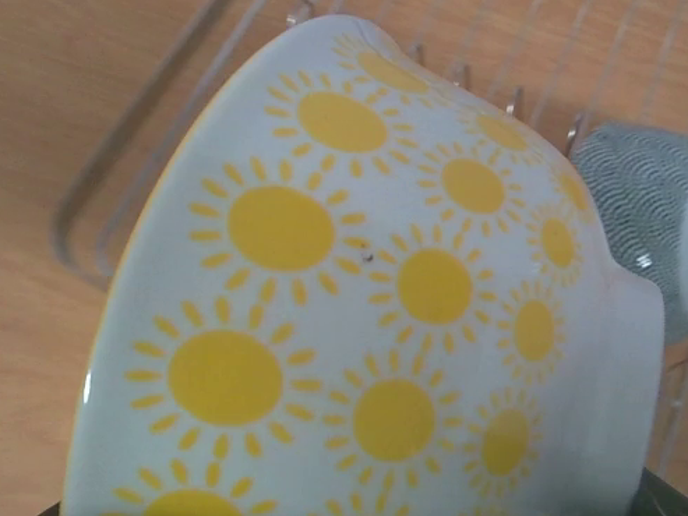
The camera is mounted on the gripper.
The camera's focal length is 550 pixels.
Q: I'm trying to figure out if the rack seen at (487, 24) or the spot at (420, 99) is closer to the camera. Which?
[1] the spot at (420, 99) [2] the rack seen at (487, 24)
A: 1
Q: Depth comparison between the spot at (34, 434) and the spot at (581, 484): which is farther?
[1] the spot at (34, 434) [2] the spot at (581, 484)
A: 1
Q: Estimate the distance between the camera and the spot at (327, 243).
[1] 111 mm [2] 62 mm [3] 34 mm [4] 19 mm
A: 2
